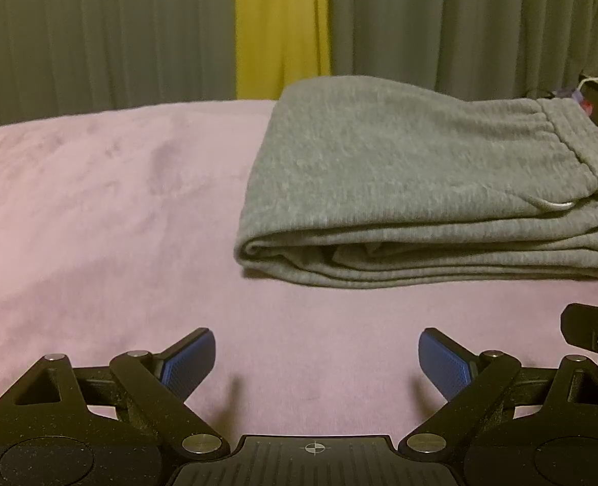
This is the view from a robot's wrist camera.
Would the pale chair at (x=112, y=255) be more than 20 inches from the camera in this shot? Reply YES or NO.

not found

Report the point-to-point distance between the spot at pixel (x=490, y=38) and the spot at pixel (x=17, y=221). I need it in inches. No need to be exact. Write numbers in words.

fifty-six inches

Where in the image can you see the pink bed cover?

(x=83, y=220)

